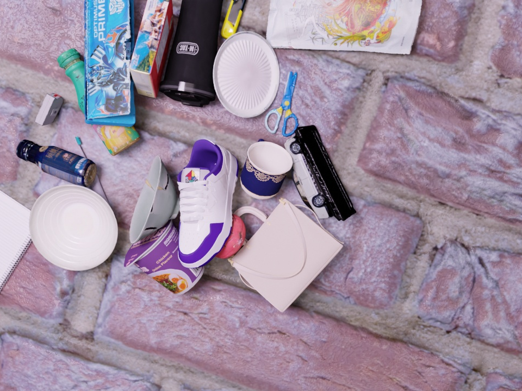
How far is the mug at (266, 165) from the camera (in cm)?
96.0
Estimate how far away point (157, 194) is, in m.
0.900
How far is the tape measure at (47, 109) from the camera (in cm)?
96.3
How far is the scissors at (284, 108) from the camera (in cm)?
97.2
